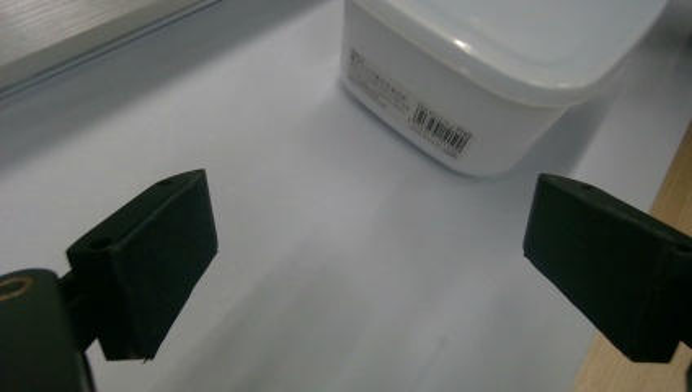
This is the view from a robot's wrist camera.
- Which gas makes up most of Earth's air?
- Nitrogen
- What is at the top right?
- It is a white plastic container with rounded corners.
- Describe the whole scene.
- Two dark gripper jaws reach in from the left and right sides, above a smooth whitish surface. A white plastic container with a printed barcode label sits beyond them. Wood-grained surfaces show at the top left and along the right edge.
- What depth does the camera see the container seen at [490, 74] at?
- Approx. 118 millimeters.
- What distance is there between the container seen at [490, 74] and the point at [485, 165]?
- Approx. 53 millimeters.
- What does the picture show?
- A robot gripper's two dark jaws are open over a pale surface, with a white plastic container nearby.
